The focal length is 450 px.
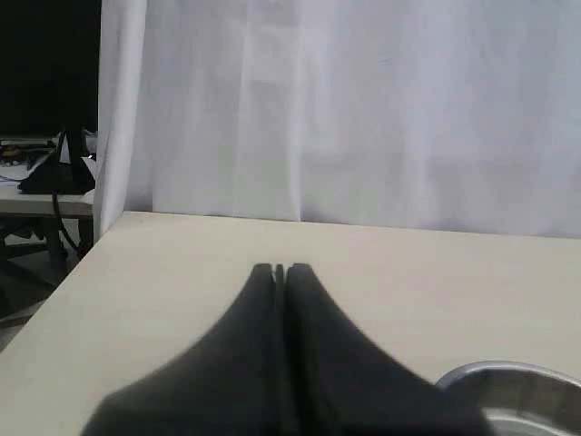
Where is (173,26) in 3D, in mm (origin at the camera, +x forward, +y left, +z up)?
(625, 159, 237)

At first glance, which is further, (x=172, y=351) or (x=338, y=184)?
(x=338, y=184)

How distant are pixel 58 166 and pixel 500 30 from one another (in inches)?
31.97

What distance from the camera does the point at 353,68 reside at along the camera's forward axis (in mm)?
640

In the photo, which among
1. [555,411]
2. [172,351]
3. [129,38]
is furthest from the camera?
[129,38]

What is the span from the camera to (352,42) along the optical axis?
2.052 feet

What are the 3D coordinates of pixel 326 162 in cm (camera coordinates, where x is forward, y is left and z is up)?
(69.4, -5.8, 5.5)

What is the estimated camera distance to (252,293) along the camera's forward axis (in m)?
0.096

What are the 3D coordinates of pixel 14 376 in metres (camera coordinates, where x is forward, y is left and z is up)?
(0.393, 0.240, -0.156)

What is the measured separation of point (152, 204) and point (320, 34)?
1.229 ft

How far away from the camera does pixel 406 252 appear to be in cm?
64.0

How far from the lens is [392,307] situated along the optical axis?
512mm

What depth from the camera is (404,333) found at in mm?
469

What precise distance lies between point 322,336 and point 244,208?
0.648m

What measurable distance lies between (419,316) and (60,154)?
29.86 inches

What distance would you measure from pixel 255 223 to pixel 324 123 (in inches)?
7.54

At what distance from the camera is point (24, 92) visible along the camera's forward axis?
0.942 m

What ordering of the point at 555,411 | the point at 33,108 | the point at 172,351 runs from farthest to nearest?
1. the point at 33,108
2. the point at 172,351
3. the point at 555,411

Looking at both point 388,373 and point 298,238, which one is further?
point 298,238

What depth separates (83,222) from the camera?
824 millimetres

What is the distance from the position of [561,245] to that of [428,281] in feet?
0.861

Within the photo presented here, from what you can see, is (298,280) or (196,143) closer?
(298,280)

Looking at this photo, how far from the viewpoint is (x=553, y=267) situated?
24.38 inches
